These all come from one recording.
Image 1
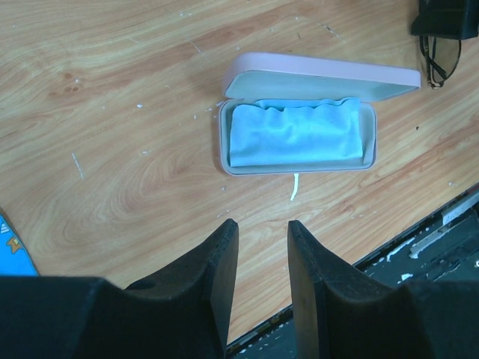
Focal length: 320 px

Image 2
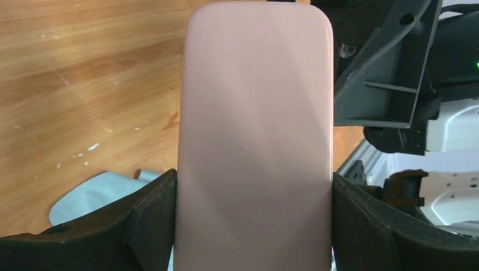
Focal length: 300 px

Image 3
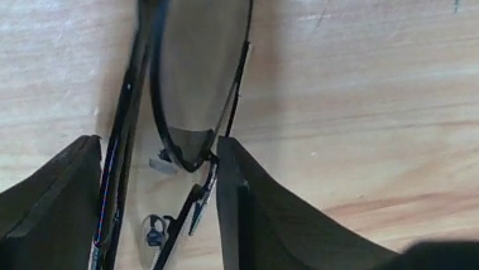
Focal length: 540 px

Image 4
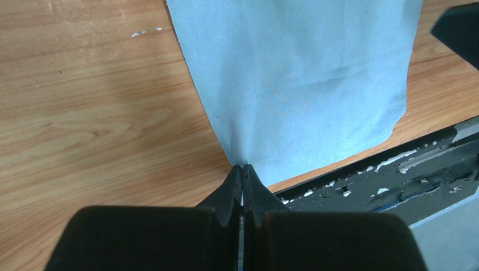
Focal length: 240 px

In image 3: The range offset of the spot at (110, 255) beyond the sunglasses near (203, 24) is 0.041 metres.
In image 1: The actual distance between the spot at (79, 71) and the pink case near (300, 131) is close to 0.198 metres.
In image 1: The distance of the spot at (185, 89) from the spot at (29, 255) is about 0.188 metres.
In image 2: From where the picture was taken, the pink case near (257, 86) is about 0.129 metres away.
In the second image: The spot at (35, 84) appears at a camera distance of 0.209 metres.
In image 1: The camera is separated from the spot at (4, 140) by 0.263 metres.
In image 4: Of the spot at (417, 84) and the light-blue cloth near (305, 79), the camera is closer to the light-blue cloth near (305, 79).
